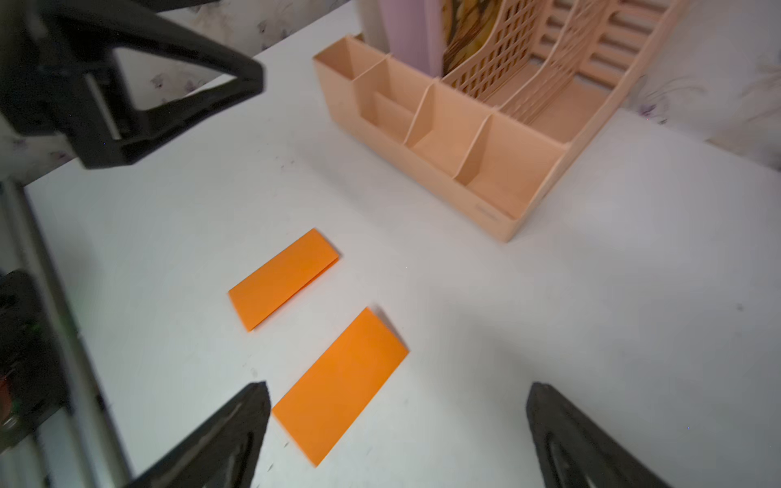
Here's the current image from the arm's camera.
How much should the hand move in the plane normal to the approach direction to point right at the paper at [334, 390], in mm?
56mm to the left, then 143mm down
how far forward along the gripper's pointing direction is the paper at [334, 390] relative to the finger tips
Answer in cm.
~10.9cm
